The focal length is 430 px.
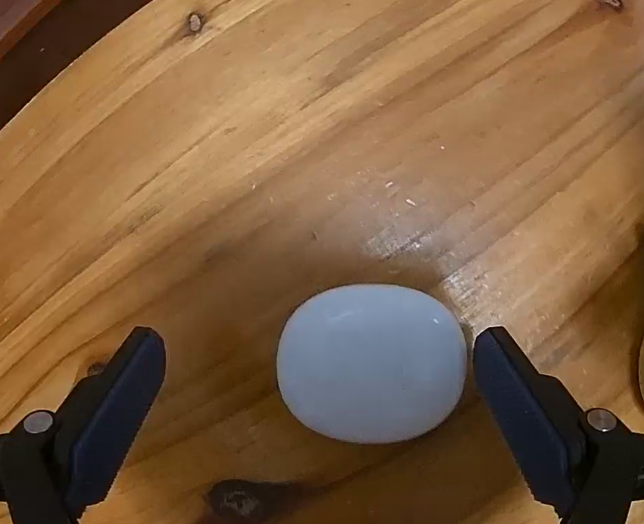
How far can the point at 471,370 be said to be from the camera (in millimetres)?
128

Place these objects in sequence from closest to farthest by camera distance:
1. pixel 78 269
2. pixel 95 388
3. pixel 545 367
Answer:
1. pixel 95 388
2. pixel 545 367
3. pixel 78 269

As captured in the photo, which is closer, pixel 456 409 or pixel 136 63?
pixel 456 409

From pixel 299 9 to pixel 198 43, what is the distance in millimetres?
43

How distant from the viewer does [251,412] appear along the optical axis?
134mm

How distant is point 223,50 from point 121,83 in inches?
1.82

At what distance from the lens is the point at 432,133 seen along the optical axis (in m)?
0.136

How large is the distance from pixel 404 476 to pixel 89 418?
0.323 feet

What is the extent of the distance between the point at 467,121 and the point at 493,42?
37 mm

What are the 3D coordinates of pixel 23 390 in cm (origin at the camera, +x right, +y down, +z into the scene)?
(-12.6, 5.9, 14.4)

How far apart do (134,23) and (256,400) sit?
163 mm

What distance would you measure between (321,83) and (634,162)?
0.124 meters

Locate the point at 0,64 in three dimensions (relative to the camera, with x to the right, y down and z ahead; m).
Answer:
(-0.621, -0.358, 0.577)

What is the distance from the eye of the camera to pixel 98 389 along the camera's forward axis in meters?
0.083

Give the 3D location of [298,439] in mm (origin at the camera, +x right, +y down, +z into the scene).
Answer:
(-7, 58, 132)

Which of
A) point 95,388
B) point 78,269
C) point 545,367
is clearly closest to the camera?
point 95,388

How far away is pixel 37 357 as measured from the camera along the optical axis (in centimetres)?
14.4

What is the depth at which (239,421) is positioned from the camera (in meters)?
0.134

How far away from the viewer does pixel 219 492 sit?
13.2 centimetres

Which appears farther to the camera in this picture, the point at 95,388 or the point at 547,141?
the point at 547,141

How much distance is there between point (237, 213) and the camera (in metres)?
0.141

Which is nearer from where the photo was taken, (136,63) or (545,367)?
(545,367)

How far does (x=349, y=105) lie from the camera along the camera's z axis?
0.140m
